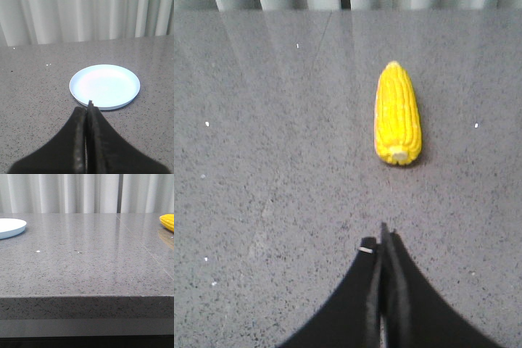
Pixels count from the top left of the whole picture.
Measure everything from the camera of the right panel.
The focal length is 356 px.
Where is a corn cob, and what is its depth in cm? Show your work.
Location: (398, 113)
Endpoints: (374, 113), (419, 113)
Apparent span = 419 − 374 = 45 px
Physical span ≈ 5.0 cm
Distance from the camera = focal length × physical span ÷ apparent span = 356 × 5.0 ÷ 45 = 39.6 cm
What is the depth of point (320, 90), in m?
0.494
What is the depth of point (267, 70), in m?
0.535
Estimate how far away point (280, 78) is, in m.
0.518
